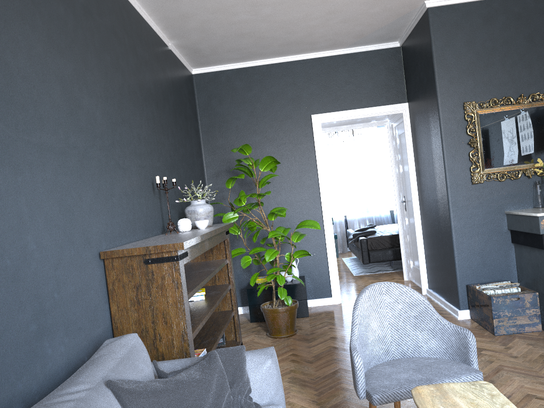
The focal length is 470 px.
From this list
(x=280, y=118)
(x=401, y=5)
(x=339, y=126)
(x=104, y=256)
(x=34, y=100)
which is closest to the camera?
(x=34, y=100)

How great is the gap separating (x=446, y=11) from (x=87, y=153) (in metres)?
3.57

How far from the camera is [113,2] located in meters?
3.21

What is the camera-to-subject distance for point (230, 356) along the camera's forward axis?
7.08 ft

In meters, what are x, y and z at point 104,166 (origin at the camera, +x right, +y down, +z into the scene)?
(-0.97, -0.26, 2.73)

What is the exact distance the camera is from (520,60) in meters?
4.38

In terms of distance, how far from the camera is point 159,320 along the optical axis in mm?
2527

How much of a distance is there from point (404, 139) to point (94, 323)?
4712 mm

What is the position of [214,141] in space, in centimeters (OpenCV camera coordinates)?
(-70, -85, 570)

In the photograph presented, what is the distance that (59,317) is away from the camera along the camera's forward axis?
2.05 meters

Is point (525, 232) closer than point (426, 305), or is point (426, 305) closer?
point (426, 305)

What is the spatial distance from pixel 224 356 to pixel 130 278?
730 mm

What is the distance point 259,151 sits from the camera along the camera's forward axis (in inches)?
223

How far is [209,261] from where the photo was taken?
4.26 meters

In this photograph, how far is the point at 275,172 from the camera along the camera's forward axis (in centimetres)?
567

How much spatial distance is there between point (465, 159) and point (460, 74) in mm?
796

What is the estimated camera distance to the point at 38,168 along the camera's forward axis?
2024 millimetres

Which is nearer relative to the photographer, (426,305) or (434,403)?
(434,403)

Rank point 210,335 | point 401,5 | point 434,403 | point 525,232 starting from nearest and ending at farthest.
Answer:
point 434,403, point 210,335, point 525,232, point 401,5

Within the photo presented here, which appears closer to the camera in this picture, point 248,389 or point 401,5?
point 248,389

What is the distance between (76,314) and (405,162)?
487cm

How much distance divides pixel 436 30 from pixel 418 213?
208cm

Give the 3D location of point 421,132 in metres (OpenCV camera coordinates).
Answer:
(1.62, -0.86, 5.12)
